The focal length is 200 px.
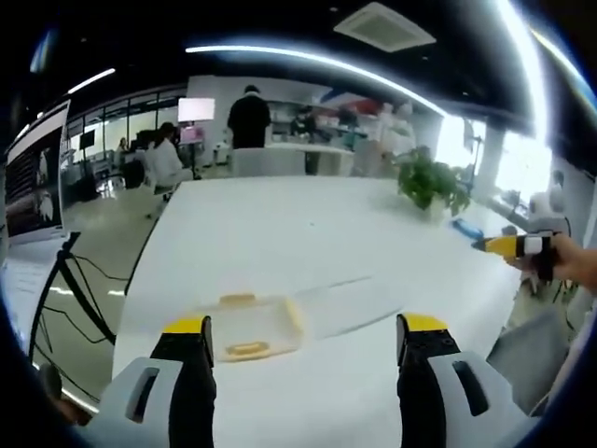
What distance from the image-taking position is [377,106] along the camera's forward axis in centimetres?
400.1

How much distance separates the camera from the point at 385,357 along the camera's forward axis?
0.241 m

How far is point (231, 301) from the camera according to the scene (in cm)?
30.0

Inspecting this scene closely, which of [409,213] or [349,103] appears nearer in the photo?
[409,213]

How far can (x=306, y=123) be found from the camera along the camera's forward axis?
3.511 metres

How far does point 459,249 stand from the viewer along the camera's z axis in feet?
1.813

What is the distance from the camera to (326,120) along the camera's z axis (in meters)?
3.872

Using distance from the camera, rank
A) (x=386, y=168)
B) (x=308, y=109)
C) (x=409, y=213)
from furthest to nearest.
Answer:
(x=308, y=109), (x=386, y=168), (x=409, y=213)

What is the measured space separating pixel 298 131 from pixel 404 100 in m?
2.434

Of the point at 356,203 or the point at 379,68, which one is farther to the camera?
the point at 379,68

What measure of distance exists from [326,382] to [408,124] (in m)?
1.894

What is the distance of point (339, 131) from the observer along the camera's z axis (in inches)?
156.12

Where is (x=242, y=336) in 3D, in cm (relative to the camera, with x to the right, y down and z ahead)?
(-9.5, 17.1, 26.5)

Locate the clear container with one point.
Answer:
[244,327]

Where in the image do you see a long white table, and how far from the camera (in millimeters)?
[280, 233], 555 millimeters

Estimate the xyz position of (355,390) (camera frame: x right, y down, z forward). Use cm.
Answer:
(7.0, 22.4, 19.5)

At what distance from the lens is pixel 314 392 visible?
194mm

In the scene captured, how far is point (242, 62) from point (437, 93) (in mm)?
4343

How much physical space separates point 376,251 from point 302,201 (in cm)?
39.2
